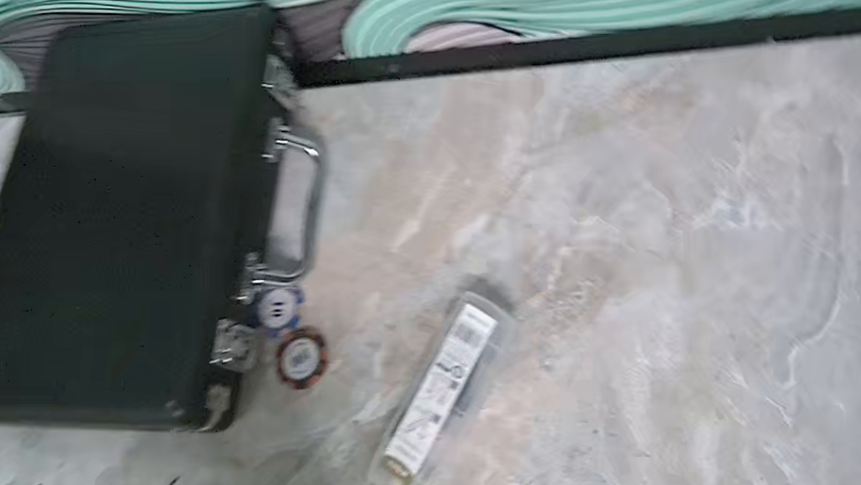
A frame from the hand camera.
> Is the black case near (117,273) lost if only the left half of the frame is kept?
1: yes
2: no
2: no
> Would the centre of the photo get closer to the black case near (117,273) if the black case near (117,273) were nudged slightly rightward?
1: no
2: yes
2: yes
